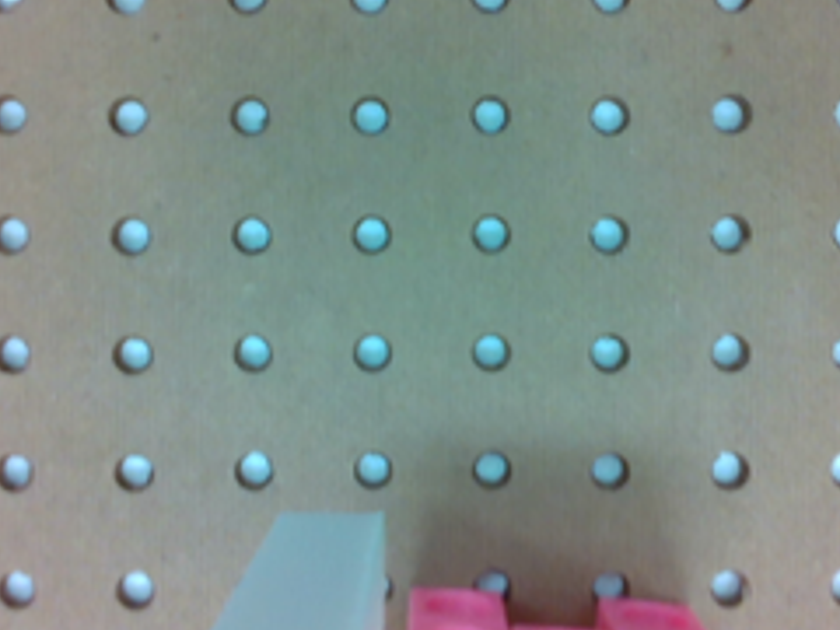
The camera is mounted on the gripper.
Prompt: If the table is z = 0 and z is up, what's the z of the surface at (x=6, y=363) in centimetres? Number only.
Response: 0.0

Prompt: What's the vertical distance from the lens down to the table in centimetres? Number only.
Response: 21.1

